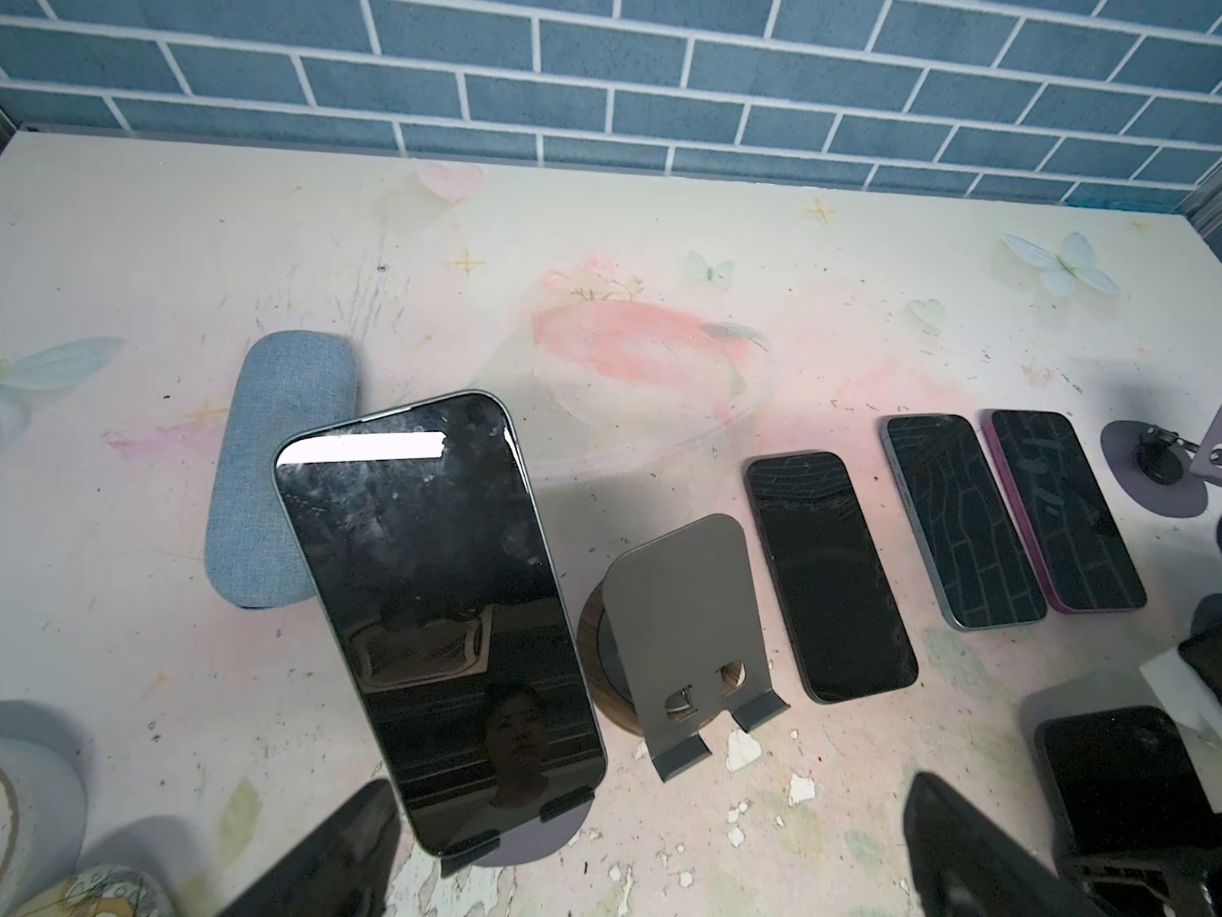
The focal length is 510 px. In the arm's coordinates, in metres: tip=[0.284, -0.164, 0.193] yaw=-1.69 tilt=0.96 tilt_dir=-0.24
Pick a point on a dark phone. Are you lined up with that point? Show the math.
Dark phone: at (444, 618)
Spot straight below the gripper: (591, 798)
Error right in the picture: about -0.055 m
Error up in the picture: about 0.050 m
Picture right, in the arm's axes = (cos(yaw), sin(yaw)) = (cos(-1.69), sin(-1.69)) = (-0.119, -0.993)
Picture up, in the arm's axes = (-sin(yaw), cos(yaw)) = (0.993, -0.119)
Move = error right * picture right + error up * picture up = -0.055 * (-0.119, -0.993) + 0.050 * (0.993, -0.119) = (0.056, 0.049) m
Target = tip + move = (0.284, -0.164) + (0.056, 0.049) = (0.340, -0.115) m
Length of the move = sqrt(0.056^2 + 0.049^2) = 0.074 m
Lined up (within 0.02 m)? 0.074 >= 0.02, so no
